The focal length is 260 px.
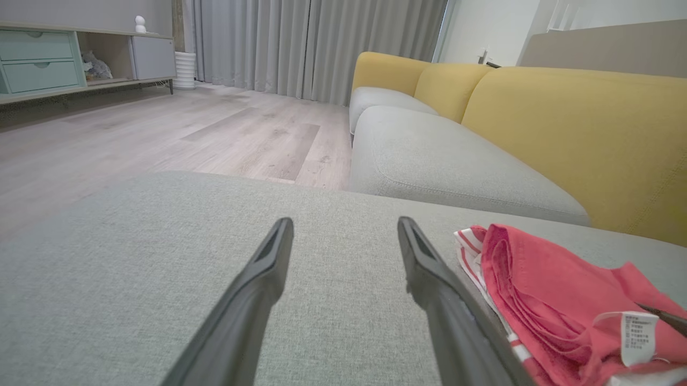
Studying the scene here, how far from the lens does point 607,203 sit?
633 millimetres

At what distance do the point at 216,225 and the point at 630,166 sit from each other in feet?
2.92

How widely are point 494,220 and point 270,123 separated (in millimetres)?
1999

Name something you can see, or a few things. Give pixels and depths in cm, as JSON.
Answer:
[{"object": "garment", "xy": [553, 290], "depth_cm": 19.1}]

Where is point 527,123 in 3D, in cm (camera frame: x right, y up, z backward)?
(70.0, 30.9, -97.7)

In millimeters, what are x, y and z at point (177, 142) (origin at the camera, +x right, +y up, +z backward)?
(-924, 347, -1438)

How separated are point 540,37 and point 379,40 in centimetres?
216.8

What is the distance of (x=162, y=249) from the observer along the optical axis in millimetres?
229

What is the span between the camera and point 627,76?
2.239 feet

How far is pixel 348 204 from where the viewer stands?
0.36 metres

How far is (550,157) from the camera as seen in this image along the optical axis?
0.84 m

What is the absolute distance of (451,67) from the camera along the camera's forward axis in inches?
73.61

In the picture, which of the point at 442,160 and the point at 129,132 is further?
the point at 129,132

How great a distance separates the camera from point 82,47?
1794 millimetres

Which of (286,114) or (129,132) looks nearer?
(129,132)

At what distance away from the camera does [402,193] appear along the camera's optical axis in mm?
570

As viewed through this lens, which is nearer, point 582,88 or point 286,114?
point 582,88

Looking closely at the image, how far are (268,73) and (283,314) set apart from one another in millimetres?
3756
